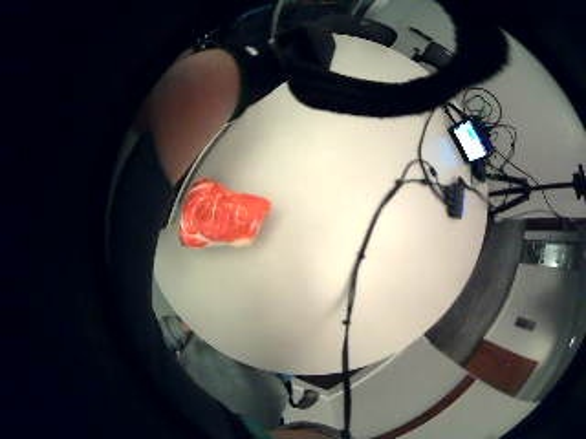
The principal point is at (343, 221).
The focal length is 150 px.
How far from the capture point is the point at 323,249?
258 mm

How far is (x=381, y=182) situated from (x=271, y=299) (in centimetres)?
31.2

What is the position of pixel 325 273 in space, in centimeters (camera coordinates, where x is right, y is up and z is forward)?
(-3.3, -9.4, 25.7)

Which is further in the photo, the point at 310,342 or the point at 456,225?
the point at 456,225

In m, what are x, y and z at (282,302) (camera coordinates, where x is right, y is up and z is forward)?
(-0.114, -0.154, 0.241)

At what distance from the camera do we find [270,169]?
0.244 m

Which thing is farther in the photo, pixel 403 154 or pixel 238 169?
pixel 403 154

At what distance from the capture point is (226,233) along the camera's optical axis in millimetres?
152

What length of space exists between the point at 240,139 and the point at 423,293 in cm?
53.1

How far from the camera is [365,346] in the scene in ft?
0.873

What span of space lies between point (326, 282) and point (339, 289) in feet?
0.094

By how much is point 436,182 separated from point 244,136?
43.7cm

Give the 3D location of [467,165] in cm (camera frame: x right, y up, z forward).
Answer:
(40.7, 18.3, 35.6)

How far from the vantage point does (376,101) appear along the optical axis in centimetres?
29.1

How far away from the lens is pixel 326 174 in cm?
26.4

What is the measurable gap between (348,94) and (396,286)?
0.453 metres

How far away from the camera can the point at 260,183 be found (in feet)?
0.786

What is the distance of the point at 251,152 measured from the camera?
9.26 inches

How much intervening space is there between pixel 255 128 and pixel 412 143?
1.170 ft

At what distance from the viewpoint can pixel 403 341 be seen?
283 millimetres
